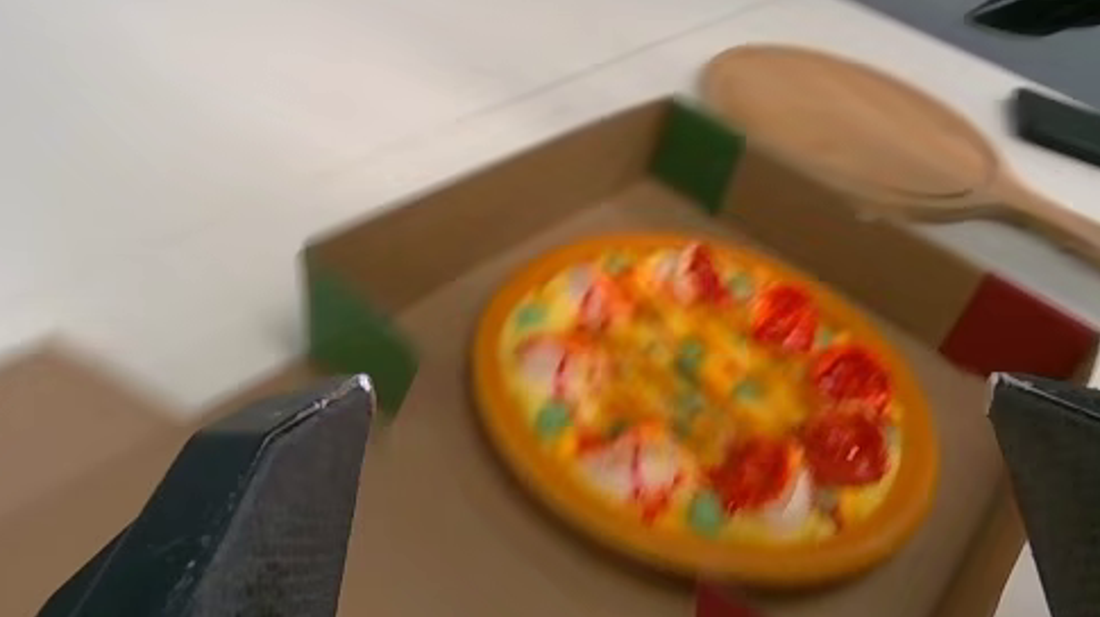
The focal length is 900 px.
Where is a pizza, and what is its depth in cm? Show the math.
Position in the image: (683, 391)
Edge pixels: (479, 384), (929, 425)
Size in the image = sqrt((929 - 479)**2 + (425 - 384)**2) = 452 px
True size ~ 16.4 cm
Distance from the camera = focal length * true size / size in the image = 900 * 16.4 / 452 = 32.7 cm
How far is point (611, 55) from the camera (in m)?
0.552
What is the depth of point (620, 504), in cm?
26.8
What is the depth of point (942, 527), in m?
0.314
